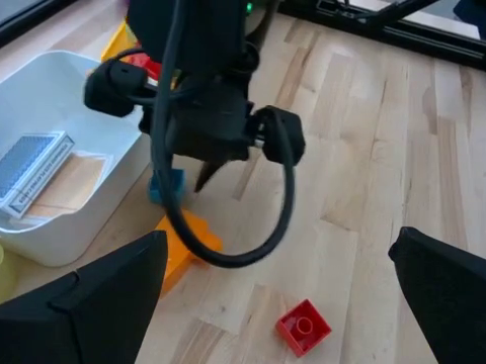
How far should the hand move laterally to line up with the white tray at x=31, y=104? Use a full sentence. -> Relative to the jaws, the side-to-side position of the white tray at x=31, y=104 is 24.2 cm to the left.
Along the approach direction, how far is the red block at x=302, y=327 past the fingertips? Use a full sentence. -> Counting only the direction the gripper points, the red block at x=302, y=327 is ahead of the jaw tips by 12.1 cm.
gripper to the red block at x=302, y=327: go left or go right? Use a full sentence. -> To center on the red block at x=302, y=327, the arm must translate right.
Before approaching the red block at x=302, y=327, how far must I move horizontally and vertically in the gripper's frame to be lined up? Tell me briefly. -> Shift 3.3 cm to the right and 15.1 cm down.
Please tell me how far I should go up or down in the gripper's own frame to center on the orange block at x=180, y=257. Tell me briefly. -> Move 9.8 cm down.
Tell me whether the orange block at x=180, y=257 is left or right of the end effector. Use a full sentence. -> The side of the gripper that the orange block at x=180, y=257 is on is the left.
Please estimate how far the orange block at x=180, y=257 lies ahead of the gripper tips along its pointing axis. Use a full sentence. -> Measured along the approach axis, the fingertips are short of the orange block at x=180, y=257 by 14.4 cm.
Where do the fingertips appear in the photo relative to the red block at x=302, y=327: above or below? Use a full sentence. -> The fingertips appear above the red block at x=302, y=327 in the photo.
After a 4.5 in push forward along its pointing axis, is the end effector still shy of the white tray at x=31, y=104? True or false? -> true
